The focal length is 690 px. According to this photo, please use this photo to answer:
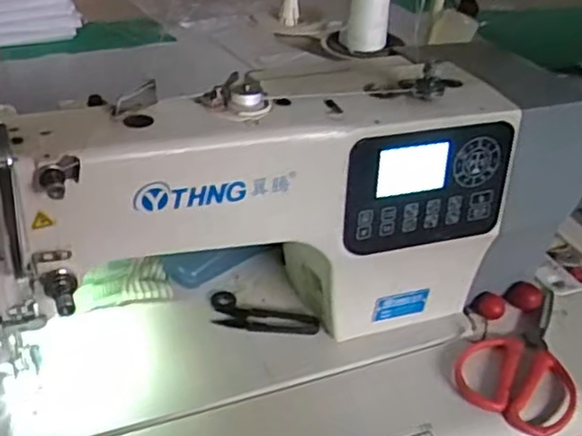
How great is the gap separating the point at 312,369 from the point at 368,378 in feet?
0.16

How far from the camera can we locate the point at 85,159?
0.44m

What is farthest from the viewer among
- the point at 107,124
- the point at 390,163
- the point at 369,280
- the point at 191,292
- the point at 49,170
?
the point at 191,292

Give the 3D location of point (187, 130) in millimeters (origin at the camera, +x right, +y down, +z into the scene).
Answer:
(-75, -63, 496)

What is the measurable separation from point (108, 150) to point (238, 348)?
27.4 centimetres

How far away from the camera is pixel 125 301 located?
661 mm

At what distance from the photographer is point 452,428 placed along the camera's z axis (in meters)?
0.59

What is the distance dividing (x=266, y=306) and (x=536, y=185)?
30.6 centimetres

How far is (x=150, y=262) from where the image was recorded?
2.336 feet

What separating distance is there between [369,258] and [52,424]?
0.966 ft

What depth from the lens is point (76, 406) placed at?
0.58 meters

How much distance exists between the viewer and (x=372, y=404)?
1.929ft

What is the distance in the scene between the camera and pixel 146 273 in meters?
0.69

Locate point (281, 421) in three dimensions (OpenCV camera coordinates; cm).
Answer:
(-0.8, 16.3, 56.3)

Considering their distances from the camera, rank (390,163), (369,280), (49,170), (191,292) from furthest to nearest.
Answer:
1. (191,292)
2. (369,280)
3. (390,163)
4. (49,170)

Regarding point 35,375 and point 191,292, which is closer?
point 35,375

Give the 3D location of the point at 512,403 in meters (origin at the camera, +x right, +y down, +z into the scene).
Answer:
(0.190, 0.159, 0.615)

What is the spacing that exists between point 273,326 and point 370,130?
23.3cm

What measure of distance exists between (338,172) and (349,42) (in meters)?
0.50

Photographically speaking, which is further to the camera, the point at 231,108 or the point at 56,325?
the point at 56,325

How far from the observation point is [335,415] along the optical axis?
1.895 ft

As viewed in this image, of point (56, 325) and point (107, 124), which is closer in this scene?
point (107, 124)

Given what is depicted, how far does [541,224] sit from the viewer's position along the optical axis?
729 millimetres
